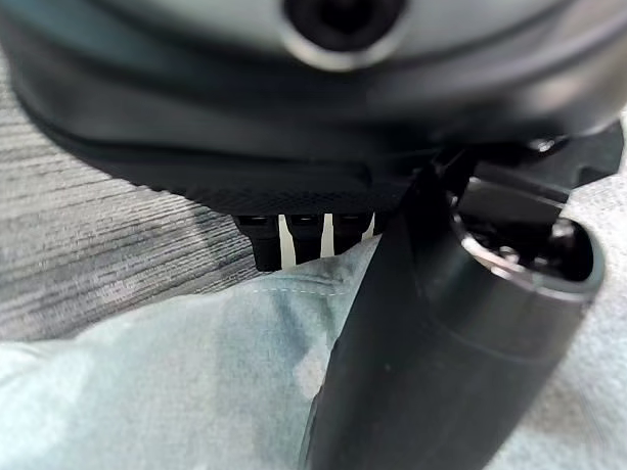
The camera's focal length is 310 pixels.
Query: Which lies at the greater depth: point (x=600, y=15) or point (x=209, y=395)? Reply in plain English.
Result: My answer is point (x=209, y=395).
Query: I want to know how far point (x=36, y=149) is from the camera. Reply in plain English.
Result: Depth: 0.218 m.
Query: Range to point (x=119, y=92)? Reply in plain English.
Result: 0.055 m, roughly.
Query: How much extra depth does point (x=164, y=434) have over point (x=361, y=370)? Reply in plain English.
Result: About 0.043 m further away.
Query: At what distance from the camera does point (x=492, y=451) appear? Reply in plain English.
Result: Its depth is about 0.078 m.
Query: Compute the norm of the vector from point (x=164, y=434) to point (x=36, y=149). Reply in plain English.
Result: Best guess: 0.208 m.
